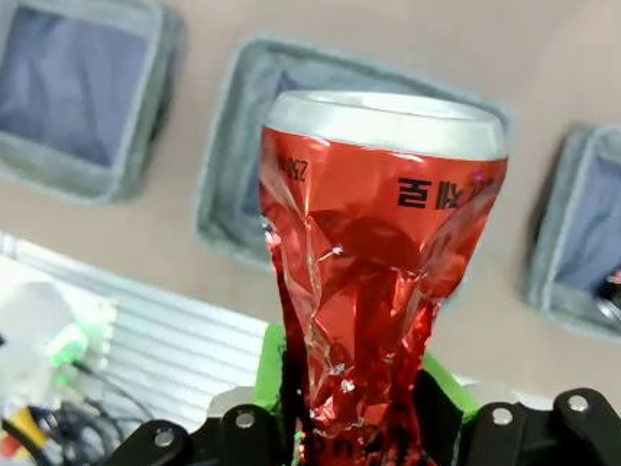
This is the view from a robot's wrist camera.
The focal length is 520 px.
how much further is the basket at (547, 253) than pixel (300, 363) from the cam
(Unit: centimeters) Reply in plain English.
With pixel (300, 363) set to zero depth, the basket at (547, 253) sits at 40.4 centimetres.
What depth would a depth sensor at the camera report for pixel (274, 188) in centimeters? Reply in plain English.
In camera coordinates, pixel (274, 188) has a depth of 10.4 centimetres.
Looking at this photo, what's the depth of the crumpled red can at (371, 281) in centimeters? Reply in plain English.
By my estimate, the crumpled red can at (371, 281) is 9.9 centimetres from the camera.
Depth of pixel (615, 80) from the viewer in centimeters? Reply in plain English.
Pixel (615, 80) sits 53.8 centimetres from the camera.
